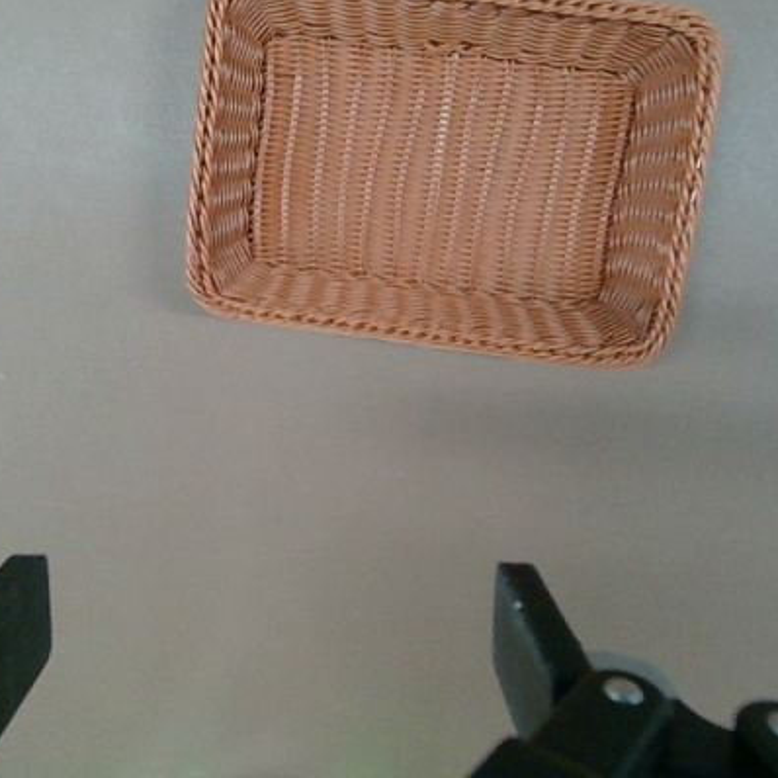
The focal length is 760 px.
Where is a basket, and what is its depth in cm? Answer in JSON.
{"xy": [442, 161], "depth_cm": 57.2}
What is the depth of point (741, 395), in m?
0.595
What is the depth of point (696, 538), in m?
0.615
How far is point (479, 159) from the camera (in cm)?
57.1
